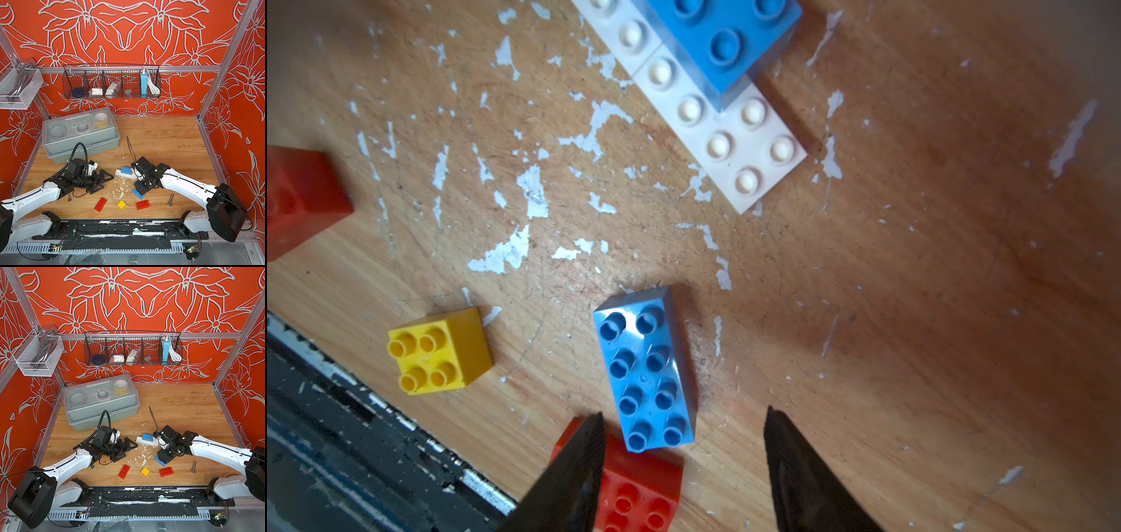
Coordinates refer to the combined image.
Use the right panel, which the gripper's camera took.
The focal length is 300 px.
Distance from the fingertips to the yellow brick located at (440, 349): 12.5 cm.
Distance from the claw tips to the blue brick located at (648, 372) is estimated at 3.7 cm.
